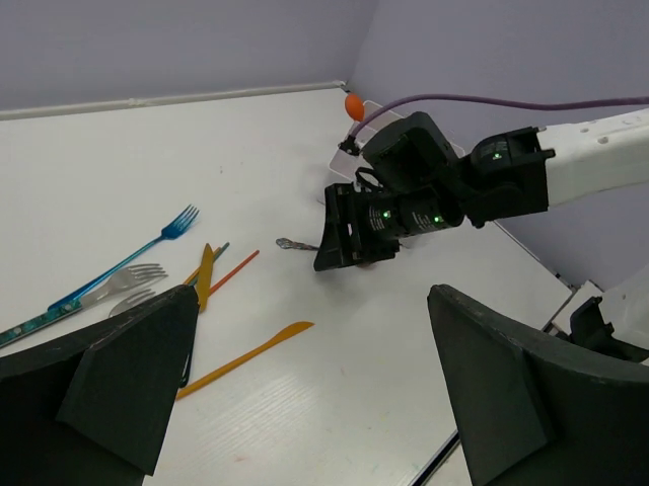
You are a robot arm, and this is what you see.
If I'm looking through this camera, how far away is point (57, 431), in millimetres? 72 mm
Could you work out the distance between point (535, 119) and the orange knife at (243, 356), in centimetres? 68.3 cm
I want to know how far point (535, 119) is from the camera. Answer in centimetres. 74.8 cm
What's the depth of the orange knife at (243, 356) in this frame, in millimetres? 447 mm
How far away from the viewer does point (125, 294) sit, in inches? 17.6 in
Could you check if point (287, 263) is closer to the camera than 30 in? yes
